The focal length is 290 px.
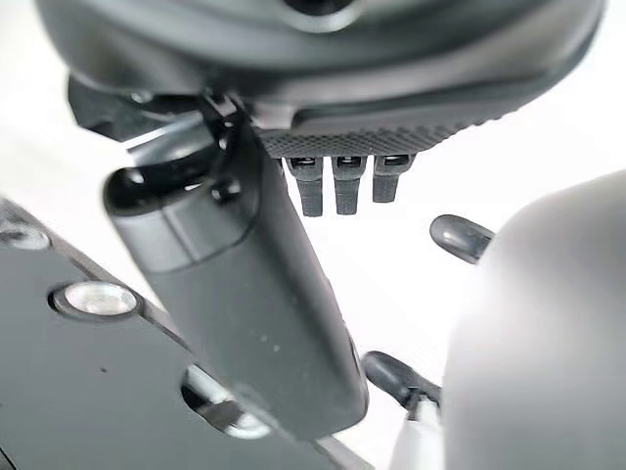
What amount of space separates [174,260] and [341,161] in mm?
88

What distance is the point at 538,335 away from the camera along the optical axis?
0.153m

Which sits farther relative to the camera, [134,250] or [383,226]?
[383,226]

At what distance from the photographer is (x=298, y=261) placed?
0.078 m

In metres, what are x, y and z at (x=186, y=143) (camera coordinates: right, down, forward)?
(-0.025, -0.020, 0.058)

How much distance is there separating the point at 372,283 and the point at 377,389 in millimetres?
206

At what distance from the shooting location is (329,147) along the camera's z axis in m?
0.081

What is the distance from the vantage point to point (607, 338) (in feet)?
0.432

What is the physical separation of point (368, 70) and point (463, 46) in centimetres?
1.6

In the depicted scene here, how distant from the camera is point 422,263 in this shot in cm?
54.3

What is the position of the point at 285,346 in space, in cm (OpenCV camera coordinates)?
(-0.7, 2.8, 8.2)

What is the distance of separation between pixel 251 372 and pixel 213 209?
0.166 feet

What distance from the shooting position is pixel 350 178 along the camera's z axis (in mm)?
148

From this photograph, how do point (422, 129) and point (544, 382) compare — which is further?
point (544, 382)

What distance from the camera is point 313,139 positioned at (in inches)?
3.02

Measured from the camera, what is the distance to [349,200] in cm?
16.8

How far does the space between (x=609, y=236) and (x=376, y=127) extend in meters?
0.173

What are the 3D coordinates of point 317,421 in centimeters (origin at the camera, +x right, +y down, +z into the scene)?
(0.2, 6.3, 10.5)

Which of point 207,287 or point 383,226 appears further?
point 383,226

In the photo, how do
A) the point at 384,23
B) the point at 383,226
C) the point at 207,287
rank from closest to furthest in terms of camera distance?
the point at 384,23
the point at 207,287
the point at 383,226

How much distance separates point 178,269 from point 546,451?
17.4 cm

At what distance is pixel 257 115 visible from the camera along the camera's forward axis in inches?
2.37

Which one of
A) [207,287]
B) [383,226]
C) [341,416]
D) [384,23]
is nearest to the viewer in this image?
[384,23]
